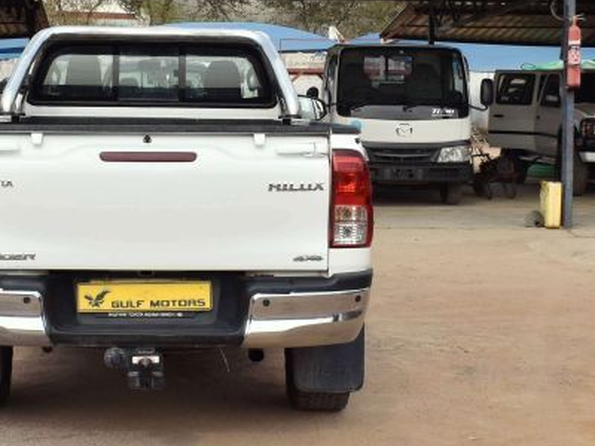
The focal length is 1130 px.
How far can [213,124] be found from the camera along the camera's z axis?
483 cm

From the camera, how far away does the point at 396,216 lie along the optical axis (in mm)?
13900

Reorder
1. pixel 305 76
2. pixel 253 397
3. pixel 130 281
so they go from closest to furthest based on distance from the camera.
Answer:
pixel 130 281 → pixel 253 397 → pixel 305 76

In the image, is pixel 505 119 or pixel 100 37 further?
pixel 505 119

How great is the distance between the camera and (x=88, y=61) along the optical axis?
655 cm

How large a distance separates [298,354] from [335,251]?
68 centimetres

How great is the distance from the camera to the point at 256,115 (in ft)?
21.8

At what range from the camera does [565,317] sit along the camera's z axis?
26.0 feet

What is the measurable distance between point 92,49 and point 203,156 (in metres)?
2.20

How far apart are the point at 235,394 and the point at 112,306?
1297 millimetres

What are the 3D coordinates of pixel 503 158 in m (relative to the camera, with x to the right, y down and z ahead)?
(3.21, -1.02, 17.99)

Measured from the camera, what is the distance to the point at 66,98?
656 cm

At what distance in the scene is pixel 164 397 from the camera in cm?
561

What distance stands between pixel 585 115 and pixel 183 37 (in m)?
10.7

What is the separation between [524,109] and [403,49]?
3.81 metres

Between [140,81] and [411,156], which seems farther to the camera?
[411,156]

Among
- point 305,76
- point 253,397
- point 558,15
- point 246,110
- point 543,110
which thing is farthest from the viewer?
point 305,76

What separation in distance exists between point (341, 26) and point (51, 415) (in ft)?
134

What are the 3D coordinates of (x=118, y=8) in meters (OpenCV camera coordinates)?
(-8.08, -9.70, 50.37)

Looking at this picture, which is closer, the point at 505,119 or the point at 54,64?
the point at 54,64

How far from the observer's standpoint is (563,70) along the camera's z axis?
13.1 meters

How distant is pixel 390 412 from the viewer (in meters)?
5.46

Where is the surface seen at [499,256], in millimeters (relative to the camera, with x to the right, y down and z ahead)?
(1882, 309, 10815)
